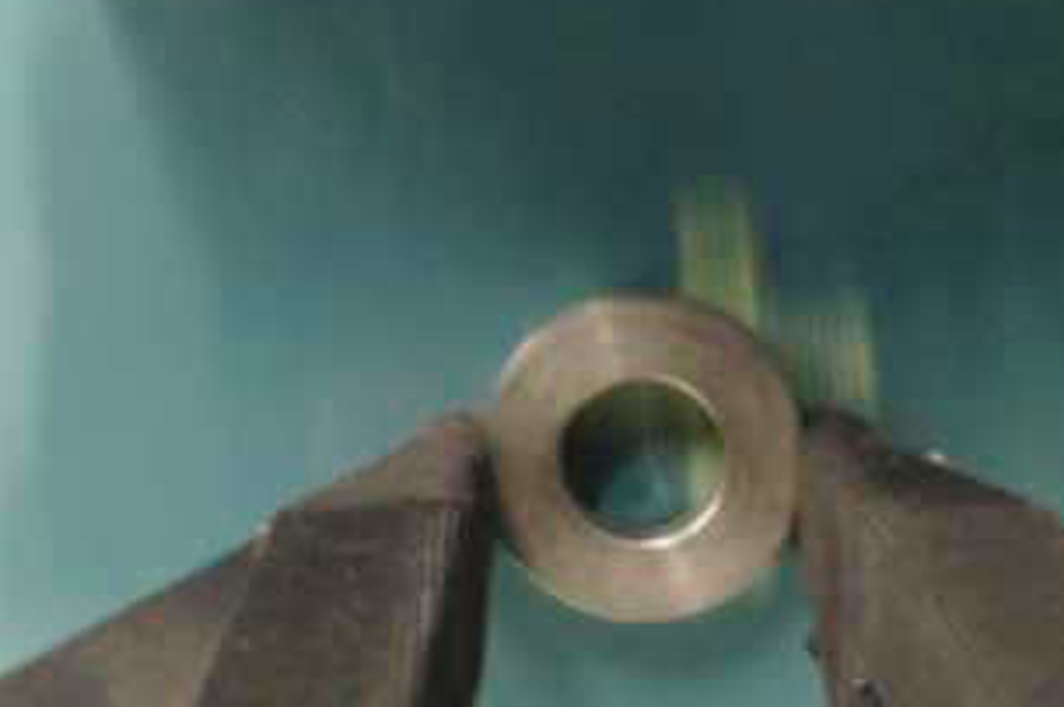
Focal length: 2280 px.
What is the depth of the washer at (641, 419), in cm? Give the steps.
Actual size ≈ 2.3 cm
Opposite edges: (635, 297), (652, 622)
Apparent size = sqrt((652 - 635)^2 + (622 - 297)^2) = 325 px
Depth = focal length * actual size / apparent size = 2280 * 2.3 / 325 = 16.1 cm
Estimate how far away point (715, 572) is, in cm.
15.6
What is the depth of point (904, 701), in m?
0.124
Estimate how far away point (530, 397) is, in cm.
15.6
